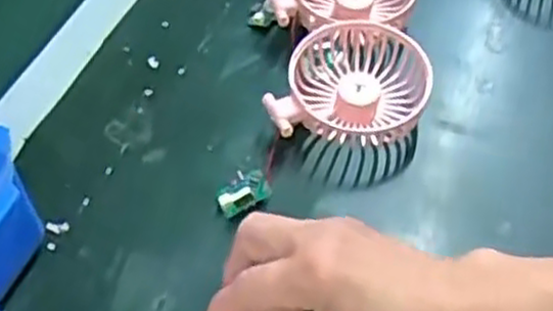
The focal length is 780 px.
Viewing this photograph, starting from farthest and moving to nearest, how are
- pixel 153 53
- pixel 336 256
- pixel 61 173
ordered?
pixel 153 53 > pixel 61 173 > pixel 336 256

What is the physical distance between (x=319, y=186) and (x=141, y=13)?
0.192 meters

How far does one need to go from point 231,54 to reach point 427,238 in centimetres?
19.6

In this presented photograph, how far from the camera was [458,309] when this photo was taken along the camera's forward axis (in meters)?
0.358

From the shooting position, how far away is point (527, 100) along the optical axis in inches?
20.19

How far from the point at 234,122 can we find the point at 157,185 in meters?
0.064

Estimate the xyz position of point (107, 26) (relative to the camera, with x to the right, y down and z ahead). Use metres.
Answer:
(-0.121, -0.093, 0.564)

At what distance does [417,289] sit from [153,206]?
176 mm

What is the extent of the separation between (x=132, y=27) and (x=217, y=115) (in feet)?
0.352

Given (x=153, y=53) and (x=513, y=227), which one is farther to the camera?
(x=153, y=53)

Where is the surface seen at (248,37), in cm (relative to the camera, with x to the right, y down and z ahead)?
(-2.0, -8.4, 55.3)

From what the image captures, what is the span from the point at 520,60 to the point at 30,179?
33.2 centimetres

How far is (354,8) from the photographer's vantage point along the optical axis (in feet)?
1.797

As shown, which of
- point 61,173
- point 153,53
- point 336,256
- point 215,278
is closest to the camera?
point 336,256

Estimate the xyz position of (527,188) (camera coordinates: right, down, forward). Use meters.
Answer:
(0.154, 0.021, 0.467)

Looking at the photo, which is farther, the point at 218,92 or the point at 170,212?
the point at 218,92

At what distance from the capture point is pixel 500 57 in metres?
0.530

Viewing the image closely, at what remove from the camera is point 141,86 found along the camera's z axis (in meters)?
0.527

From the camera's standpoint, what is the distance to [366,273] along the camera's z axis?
0.361 m

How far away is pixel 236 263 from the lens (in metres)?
0.405

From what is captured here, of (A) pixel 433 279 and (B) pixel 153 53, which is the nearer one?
(A) pixel 433 279

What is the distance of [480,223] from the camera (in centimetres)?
45.0

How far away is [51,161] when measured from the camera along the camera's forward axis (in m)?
0.491
